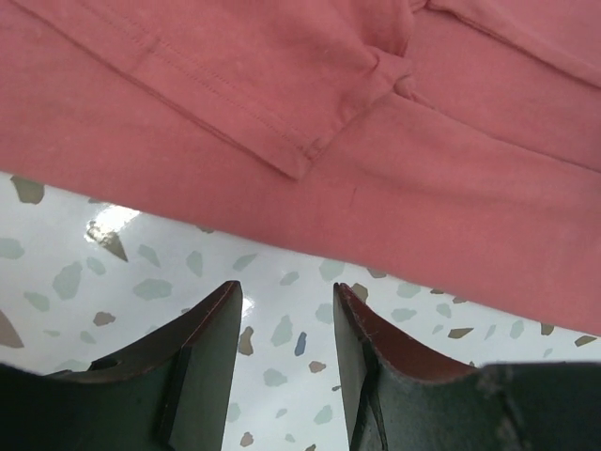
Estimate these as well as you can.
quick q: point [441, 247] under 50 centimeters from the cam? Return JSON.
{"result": true}

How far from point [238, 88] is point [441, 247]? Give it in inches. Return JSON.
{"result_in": 6.0}

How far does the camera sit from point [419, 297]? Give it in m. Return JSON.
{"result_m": 0.237}

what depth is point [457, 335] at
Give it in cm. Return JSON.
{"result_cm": 24.8}

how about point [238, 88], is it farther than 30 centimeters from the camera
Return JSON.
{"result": false}

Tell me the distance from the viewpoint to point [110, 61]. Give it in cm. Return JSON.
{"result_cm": 17.6}

